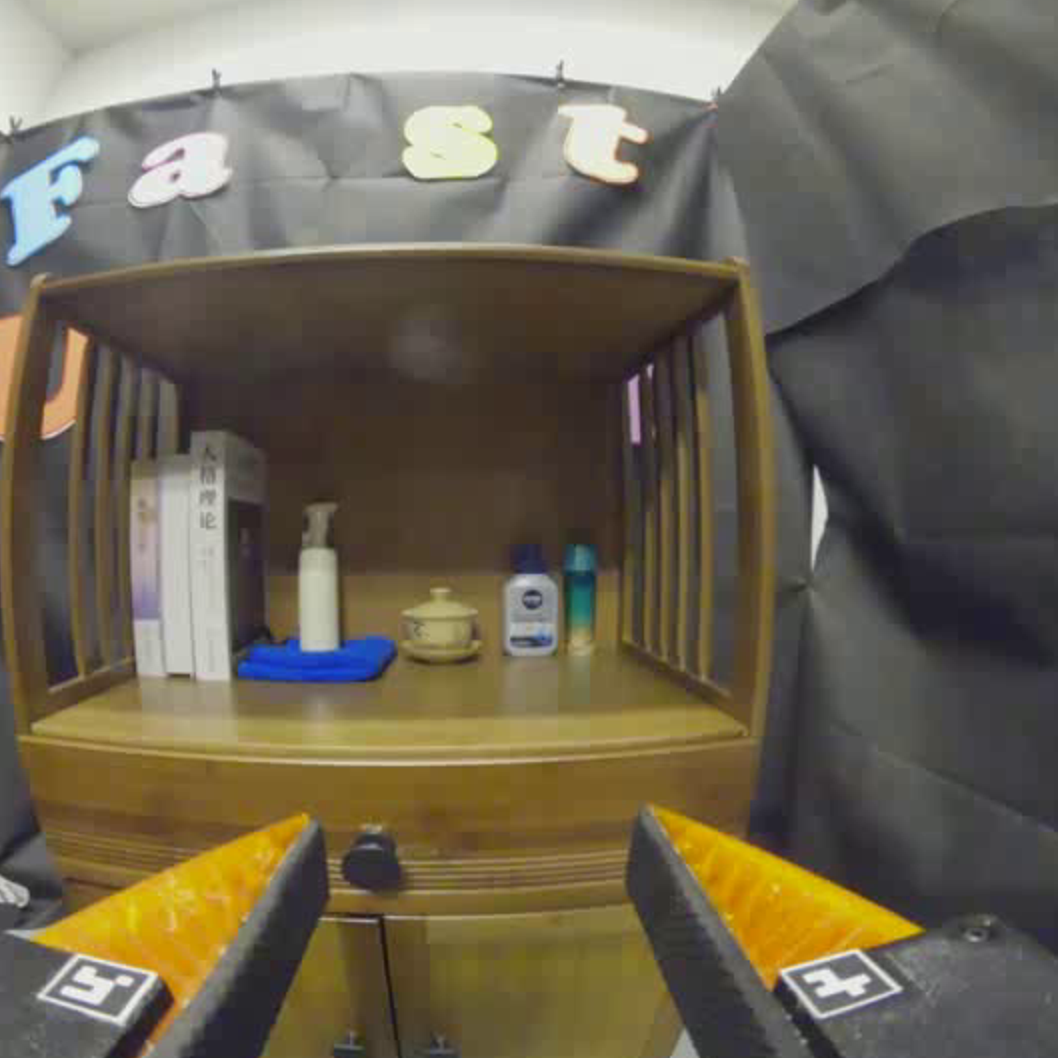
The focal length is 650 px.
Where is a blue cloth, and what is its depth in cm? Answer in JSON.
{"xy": [279, 663], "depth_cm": 60.1}
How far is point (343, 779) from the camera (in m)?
0.394
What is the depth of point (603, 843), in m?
0.406
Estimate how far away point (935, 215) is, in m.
0.566
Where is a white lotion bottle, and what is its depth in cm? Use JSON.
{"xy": [315, 577], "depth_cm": 69.8}
